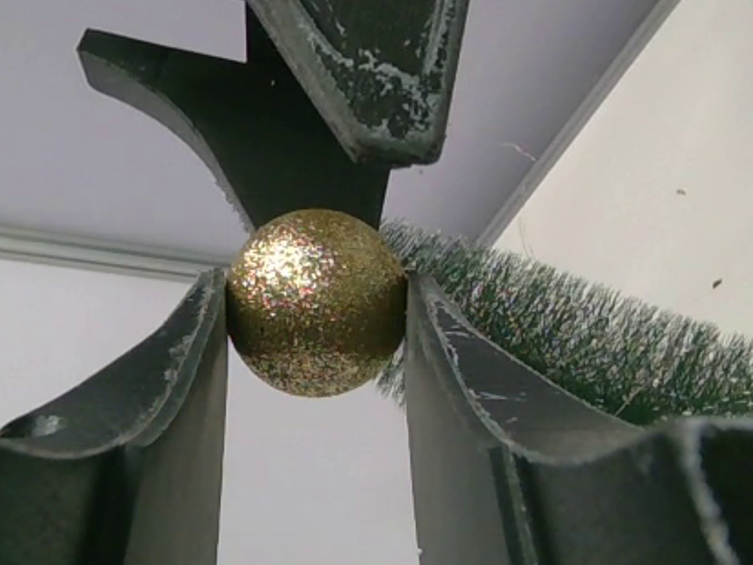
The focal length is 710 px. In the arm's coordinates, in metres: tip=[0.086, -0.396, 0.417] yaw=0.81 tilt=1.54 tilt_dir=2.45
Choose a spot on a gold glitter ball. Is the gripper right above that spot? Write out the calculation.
Gold glitter ball: at (318, 279)
Going straight down, the gripper lands at: (325, 286)
Error right in the image ≈ 0.010 m
Error up in the image ≈ -0.004 m
Image right, in the arm's axes = (cos(yaw), sin(yaw)) = (cos(0.81), sin(0.81)) = (0.689, 0.724)
Image up, in the arm's axes = (-sin(yaw), cos(yaw)) = (-0.724, 0.689)
Move = error right × image right + error up × image up = 0.010 × (0.689, 0.724) + (-0.004) × (-0.724, 0.689) = (0.010, 0.004) m
Target = tip + move = (0.086, -0.396) + (0.010, 0.004) = (0.096, -0.392) m
Distance to move = √(0.010² + 0.004²) = 0.011 m
Lined up (within 0.02 m)? 0.011 < 0.02, so yes
